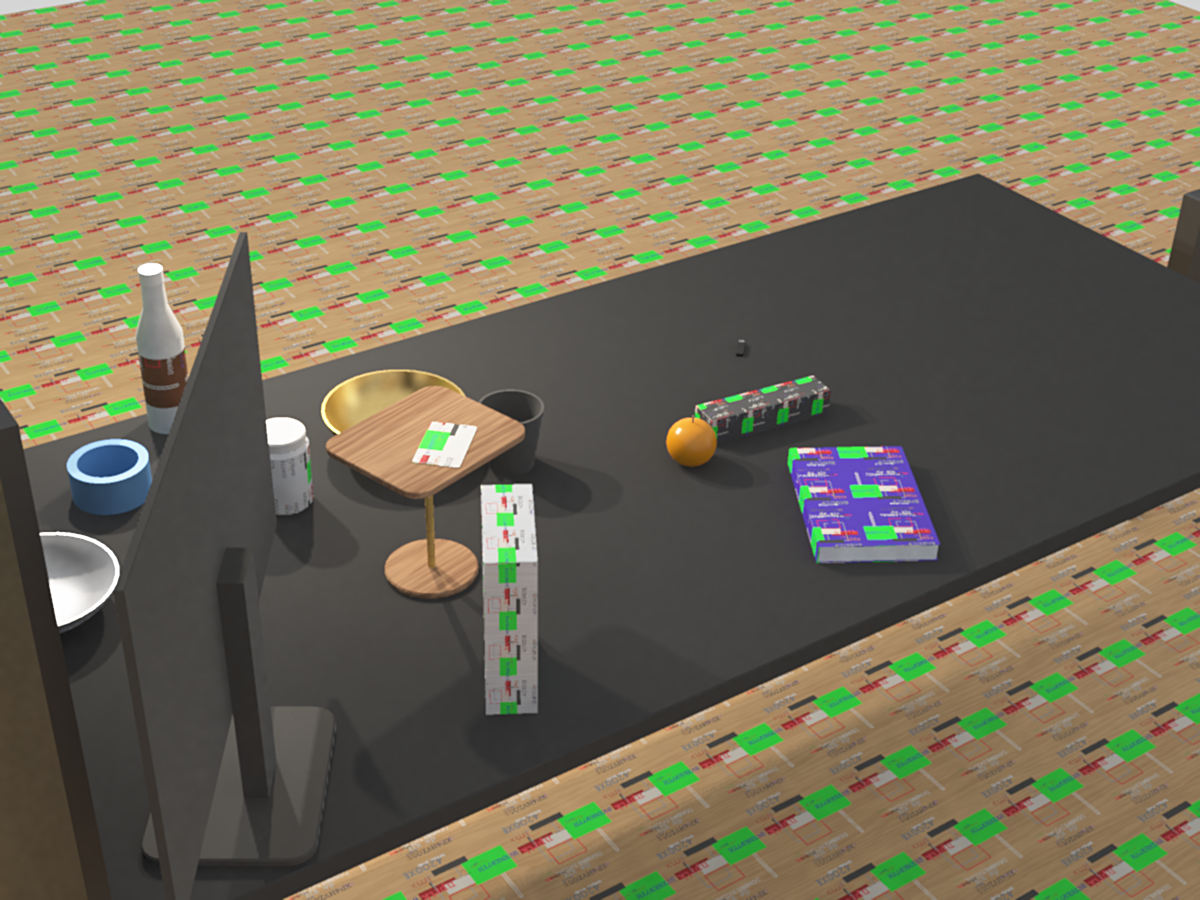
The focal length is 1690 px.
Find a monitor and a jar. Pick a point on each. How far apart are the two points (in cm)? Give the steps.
Monitor: at (216, 627), depth ≈ 154.9 cm
Jar: at (289, 465), depth ≈ 206.6 cm
Gap in the image plane ≈ 14.7 cm
Depth gap = 206.6 - 154.9 = 51.7 cm
Distance = √(gap in the image plane² + depth gap²) = √(14.7² + 51.7²) = 53.7 cm
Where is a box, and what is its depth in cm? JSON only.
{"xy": [765, 408], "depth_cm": 227.8}
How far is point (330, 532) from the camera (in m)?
2.08
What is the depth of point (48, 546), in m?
2.00
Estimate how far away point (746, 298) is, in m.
2.62
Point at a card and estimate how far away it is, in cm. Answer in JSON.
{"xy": [444, 444], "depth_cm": 190.3}
